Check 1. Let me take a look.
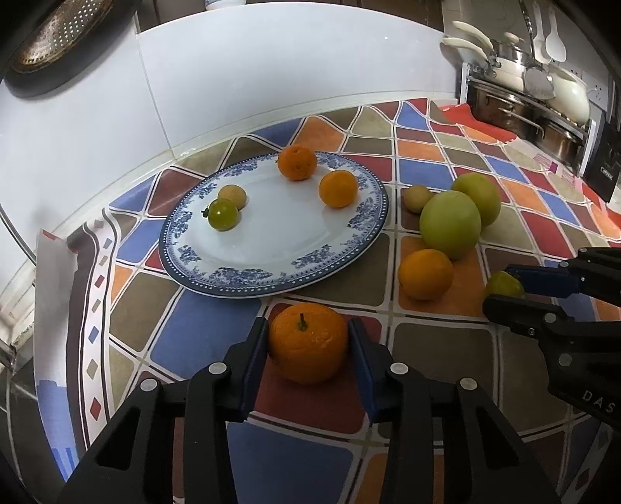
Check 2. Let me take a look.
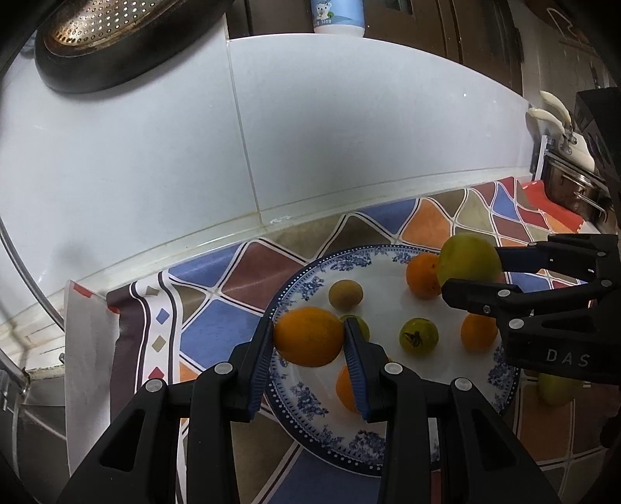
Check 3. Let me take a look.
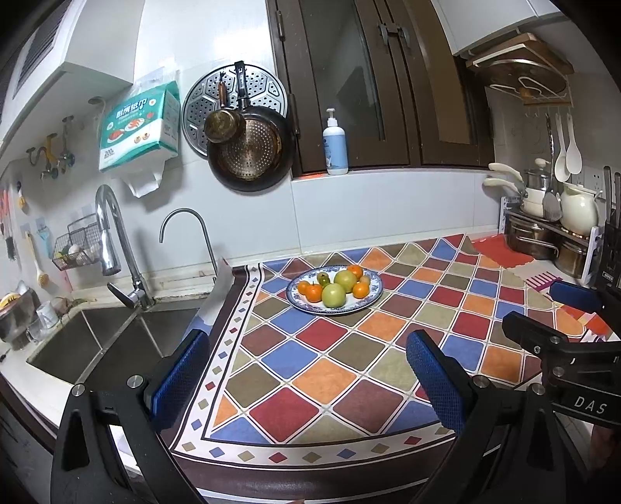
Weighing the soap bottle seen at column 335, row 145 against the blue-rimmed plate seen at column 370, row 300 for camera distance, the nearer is the blue-rimmed plate.
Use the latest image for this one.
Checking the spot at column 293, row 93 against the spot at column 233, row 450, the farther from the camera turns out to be the spot at column 293, row 93.
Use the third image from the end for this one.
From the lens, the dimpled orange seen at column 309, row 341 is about 9.8 centimeters away.
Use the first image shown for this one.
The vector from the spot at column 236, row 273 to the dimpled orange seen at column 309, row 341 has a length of 8.5 centimeters.
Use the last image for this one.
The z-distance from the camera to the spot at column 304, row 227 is 64.9 centimeters.
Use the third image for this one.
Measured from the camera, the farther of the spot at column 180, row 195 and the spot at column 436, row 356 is the spot at column 180, row 195.
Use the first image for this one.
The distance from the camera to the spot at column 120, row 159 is 22.3 centimeters.
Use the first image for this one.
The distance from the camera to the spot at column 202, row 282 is 15.5 centimeters.
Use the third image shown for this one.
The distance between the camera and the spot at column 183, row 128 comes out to 51.1 centimeters.
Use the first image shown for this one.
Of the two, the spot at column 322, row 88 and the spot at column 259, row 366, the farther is the spot at column 322, row 88.
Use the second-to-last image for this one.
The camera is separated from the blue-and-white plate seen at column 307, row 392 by 14.3 centimeters.
